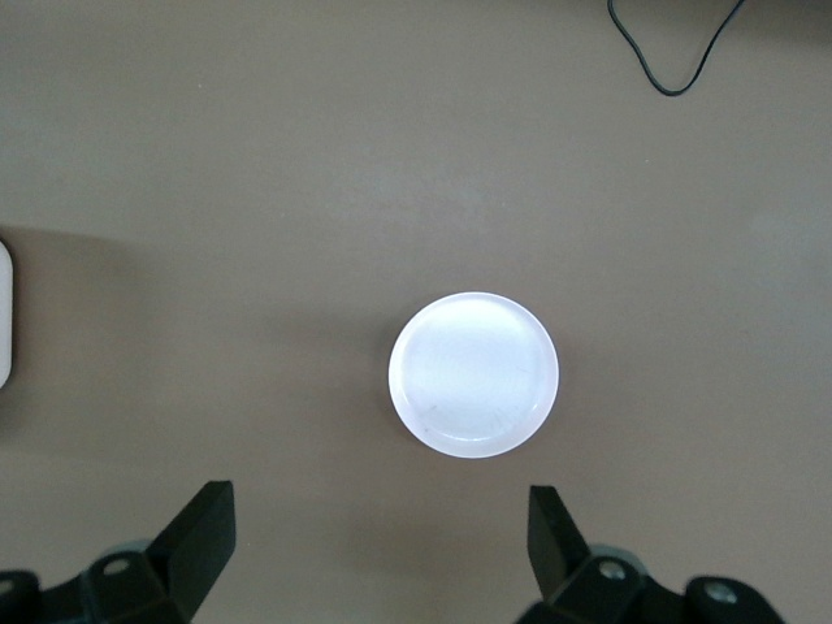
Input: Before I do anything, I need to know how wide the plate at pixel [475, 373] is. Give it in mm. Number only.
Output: 185
